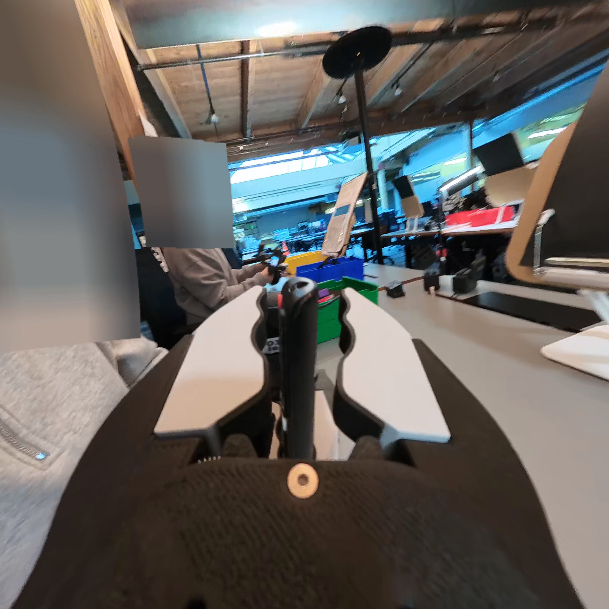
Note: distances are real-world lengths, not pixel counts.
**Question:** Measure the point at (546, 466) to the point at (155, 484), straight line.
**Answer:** approx. 35.5 centimeters

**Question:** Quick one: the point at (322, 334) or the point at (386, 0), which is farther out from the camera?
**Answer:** the point at (386, 0)

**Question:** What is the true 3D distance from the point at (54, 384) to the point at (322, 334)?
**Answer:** approx. 47.0 centimeters

